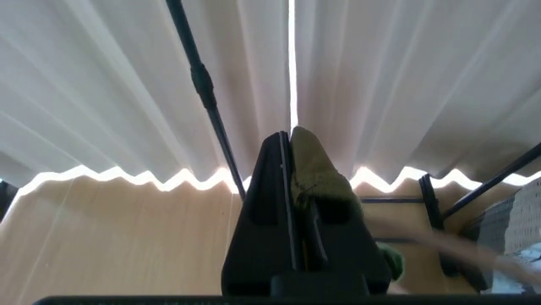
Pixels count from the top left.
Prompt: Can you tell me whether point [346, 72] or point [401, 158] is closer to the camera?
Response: That would be point [346, 72].

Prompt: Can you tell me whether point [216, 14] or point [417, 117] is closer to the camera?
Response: That would be point [216, 14].

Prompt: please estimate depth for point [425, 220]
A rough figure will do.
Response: Point [425, 220] sits about 1102 millimetres away.

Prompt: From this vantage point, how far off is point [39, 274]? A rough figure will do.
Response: It's 1203 millimetres away.

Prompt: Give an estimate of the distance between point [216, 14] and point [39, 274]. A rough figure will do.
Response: I'd say 1353 millimetres.

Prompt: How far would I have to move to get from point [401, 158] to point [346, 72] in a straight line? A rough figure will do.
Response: Roughly 473 millimetres in a straight line.

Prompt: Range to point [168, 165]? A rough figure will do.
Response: It's 1227 millimetres away.

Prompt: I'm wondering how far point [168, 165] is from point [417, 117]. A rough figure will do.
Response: I get 979 millimetres.

